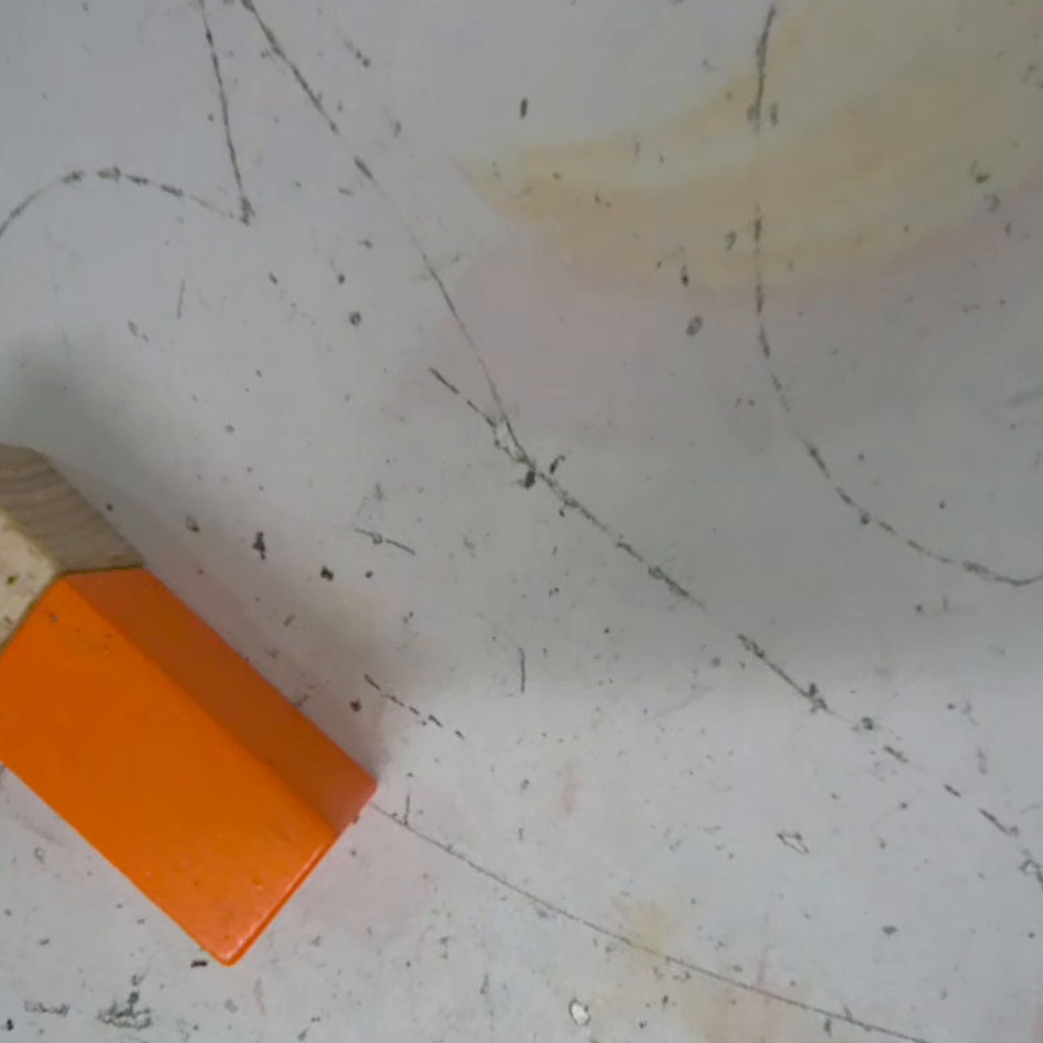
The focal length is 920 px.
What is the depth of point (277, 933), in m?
0.18
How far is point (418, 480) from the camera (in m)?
0.17
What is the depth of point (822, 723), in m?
0.17
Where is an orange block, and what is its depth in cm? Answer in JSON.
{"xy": [124, 712], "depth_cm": 14.7}
